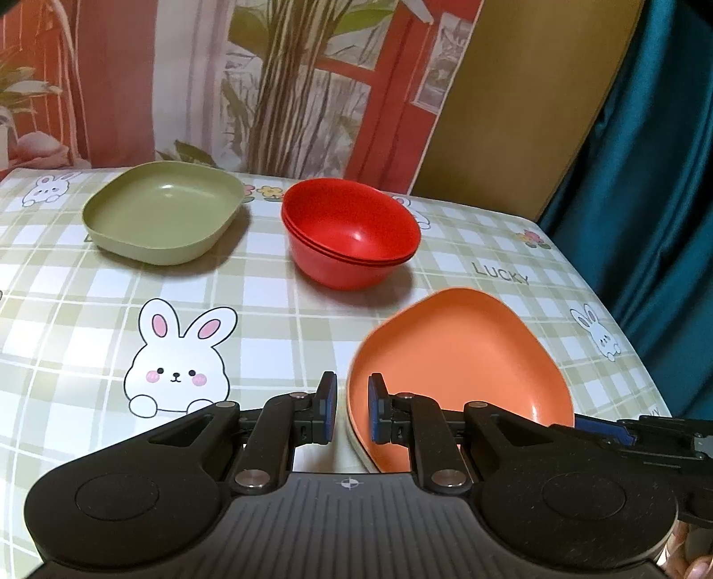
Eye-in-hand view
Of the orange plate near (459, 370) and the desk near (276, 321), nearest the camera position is the orange plate.
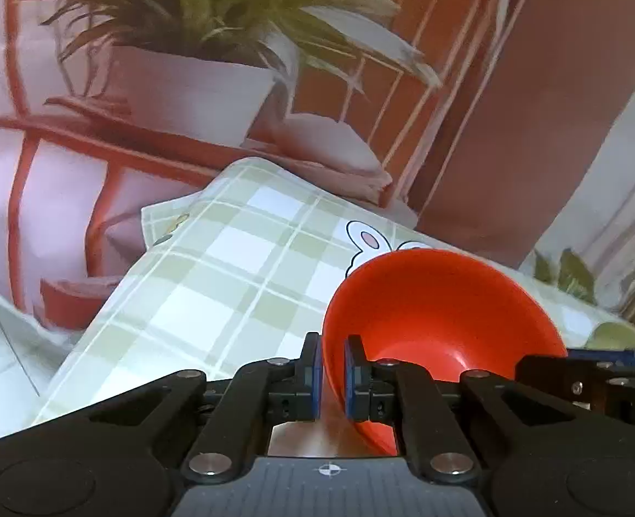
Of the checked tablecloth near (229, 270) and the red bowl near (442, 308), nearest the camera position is the red bowl.
